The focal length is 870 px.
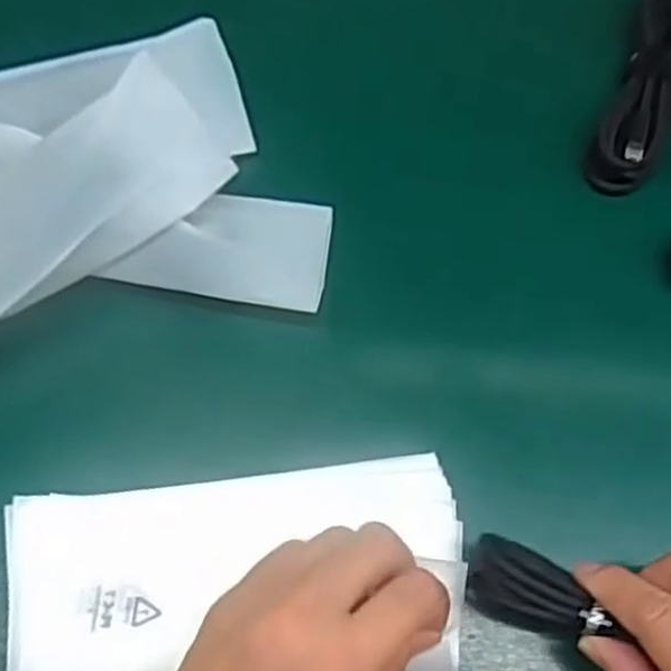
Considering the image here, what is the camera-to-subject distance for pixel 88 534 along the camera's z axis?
0.357m

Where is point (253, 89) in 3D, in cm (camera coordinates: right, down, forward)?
(-3.8, -12.2, 49.3)

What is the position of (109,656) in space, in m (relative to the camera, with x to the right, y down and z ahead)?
(-0.087, 0.126, 0.340)

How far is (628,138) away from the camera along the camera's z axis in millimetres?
393

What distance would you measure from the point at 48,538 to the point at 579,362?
234mm

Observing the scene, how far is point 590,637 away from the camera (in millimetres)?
298

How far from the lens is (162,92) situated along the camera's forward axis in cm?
37.0

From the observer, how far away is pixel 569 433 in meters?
0.374

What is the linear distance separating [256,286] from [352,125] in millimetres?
146

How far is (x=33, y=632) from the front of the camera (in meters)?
0.341

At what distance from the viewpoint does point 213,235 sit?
1.249 ft

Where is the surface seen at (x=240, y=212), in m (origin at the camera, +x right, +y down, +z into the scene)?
(-0.036, -0.048, 0.388)

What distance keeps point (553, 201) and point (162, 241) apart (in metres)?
0.186

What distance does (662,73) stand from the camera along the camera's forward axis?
41.1 cm

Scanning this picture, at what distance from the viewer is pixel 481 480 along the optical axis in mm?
370
